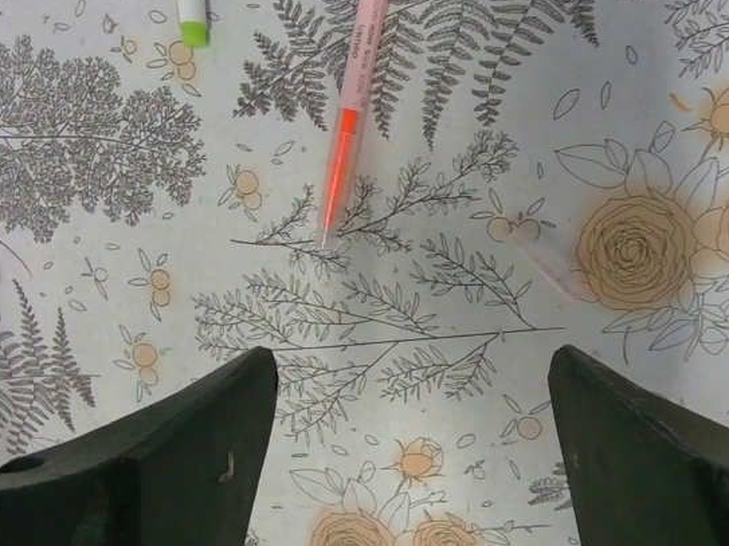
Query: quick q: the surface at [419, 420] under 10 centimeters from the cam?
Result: no
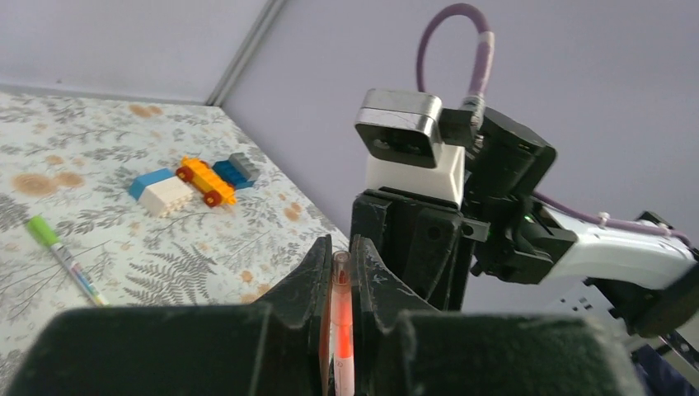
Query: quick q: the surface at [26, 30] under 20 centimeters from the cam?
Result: no
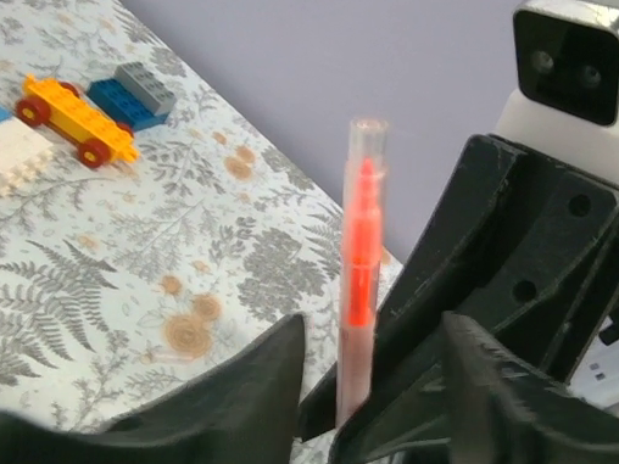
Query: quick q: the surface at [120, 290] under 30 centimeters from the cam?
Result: no
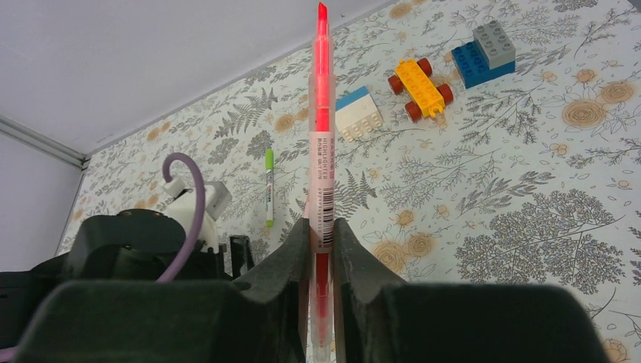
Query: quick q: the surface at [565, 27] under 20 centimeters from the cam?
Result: no
